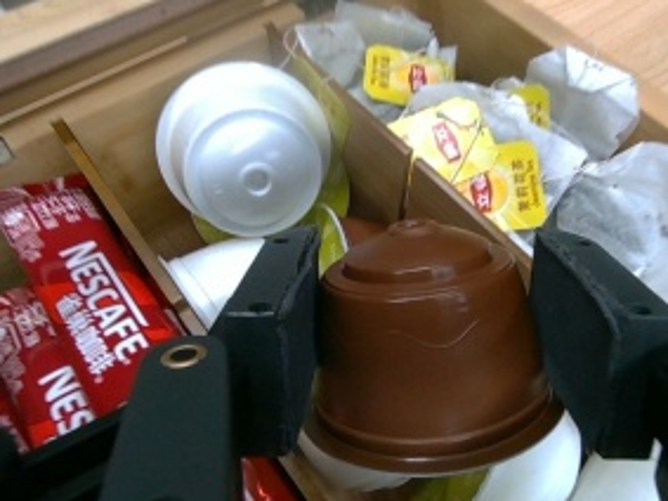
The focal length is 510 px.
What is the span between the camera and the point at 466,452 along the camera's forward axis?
0.07 metres

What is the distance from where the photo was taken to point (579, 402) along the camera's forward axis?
0.07 metres

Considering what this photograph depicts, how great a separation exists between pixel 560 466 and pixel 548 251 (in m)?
0.07

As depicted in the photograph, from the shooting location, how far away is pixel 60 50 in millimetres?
138

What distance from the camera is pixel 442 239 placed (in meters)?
0.09

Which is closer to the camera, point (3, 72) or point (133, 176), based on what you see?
point (3, 72)

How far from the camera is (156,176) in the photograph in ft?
0.58

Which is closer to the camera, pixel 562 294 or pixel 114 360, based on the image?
pixel 562 294

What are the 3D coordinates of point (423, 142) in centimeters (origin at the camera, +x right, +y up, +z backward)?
(2.9, 3.4, -16.1)

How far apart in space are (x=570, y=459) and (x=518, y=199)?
73 millimetres

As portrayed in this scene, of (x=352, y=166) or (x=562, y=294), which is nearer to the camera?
(x=562, y=294)

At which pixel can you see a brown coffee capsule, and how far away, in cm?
(423, 350), 7.4 cm

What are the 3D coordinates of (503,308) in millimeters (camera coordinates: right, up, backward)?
(27, -9, -79)

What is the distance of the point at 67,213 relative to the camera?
0.466 feet

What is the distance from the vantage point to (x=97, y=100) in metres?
0.15

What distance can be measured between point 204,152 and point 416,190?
0.06 m

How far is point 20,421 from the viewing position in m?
0.12

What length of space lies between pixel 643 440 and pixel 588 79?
0.12 meters
